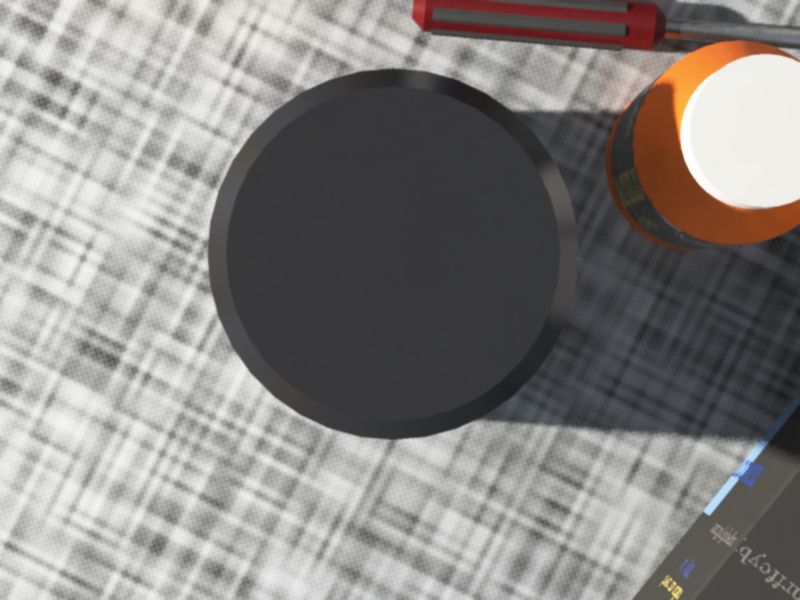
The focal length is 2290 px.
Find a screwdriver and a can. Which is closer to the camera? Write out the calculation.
Screwdriver: pixel (583, 24), depth ≈ 54.9 cm
Can: pixel (393, 254), depth ≈ 45.2 cm
Compare the depths: 45.2 < 54.9
Answer: can
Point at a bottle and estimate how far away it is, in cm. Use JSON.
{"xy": [711, 149], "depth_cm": 45.0}
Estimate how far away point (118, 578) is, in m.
0.562
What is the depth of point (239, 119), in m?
0.562
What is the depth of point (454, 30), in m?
0.553
